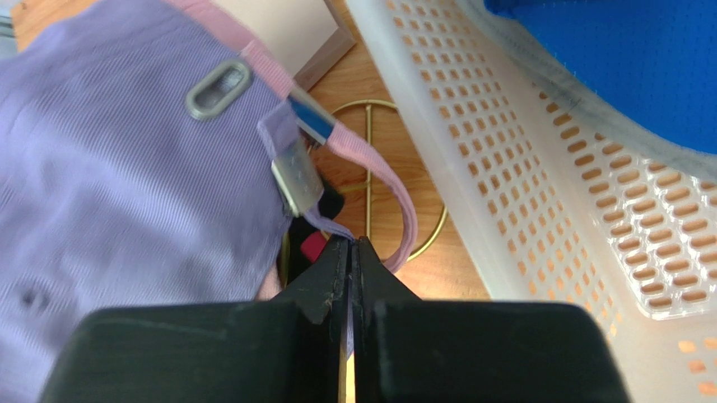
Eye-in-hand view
(1) Can you tell how far the basket wall near column 539, row 168 is from the camera?
[1] 21.9 centimetres
[2] 11.5 centimetres
Solution: [1]
(2) Kindly provide the distance between the basket wall near column 539, row 168 and the metal buckle near column 294, row 174.
[1] 16.3 centimetres
[2] 49.4 centimetres
[3] 28.4 centimetres
[4] 9.4 centimetres
Solution: [1]
(3) Distance of the spot at pixel column 357, row 209 relative to the spot at pixel column 207, row 125?
[1] 12.2 centimetres
[2] 21.3 centimetres
Solution: [2]
(4) The spot at pixel column 167, row 41 to the spot at pixel column 579, row 101, how far?
[1] 21.0 centimetres
[2] 11.4 centimetres
Solution: [1]
